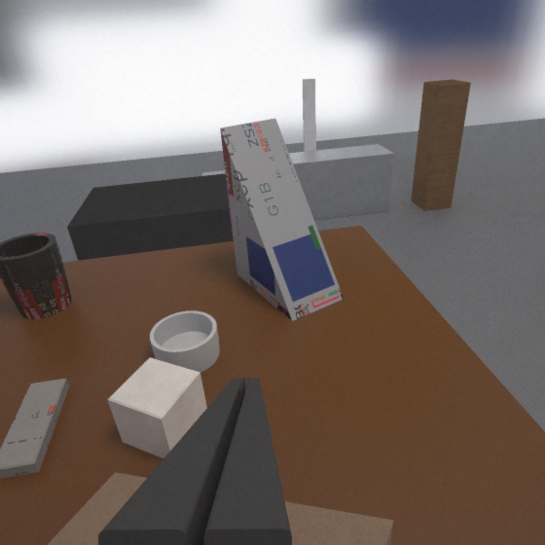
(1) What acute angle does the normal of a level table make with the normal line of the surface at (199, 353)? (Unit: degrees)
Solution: 89
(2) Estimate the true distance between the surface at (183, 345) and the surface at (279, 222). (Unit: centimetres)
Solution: 11.1
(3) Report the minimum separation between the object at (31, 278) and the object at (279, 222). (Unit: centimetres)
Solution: 13.3
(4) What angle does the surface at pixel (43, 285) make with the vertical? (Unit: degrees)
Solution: 4
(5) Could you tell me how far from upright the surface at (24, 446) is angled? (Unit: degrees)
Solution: 90
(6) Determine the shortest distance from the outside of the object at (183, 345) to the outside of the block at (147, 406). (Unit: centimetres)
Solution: 1.8
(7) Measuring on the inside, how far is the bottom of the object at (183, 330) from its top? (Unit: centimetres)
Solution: 1.5
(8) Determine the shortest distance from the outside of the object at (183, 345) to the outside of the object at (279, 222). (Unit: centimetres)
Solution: 5.4
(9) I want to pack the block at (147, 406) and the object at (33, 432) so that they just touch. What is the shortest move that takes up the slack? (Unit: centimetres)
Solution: 3.9
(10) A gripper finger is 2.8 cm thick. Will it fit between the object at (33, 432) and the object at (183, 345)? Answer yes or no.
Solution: yes
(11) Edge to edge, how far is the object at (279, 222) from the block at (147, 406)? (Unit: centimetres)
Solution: 9.6
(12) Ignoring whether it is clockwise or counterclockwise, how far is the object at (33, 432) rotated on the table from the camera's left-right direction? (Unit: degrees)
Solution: 81
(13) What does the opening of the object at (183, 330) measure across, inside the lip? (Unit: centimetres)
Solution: 3.7
